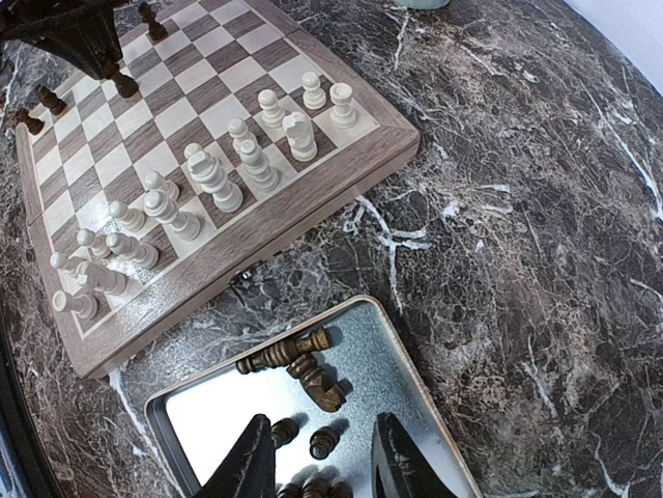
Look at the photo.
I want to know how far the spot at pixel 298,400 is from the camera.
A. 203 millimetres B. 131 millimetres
A

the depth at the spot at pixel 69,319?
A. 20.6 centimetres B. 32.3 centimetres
A

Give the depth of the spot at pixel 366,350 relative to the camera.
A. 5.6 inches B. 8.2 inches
B

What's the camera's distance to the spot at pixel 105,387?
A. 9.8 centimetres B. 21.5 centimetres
B

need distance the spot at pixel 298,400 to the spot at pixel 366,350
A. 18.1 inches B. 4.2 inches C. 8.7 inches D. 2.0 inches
D

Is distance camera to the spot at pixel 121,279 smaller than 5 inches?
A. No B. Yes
A

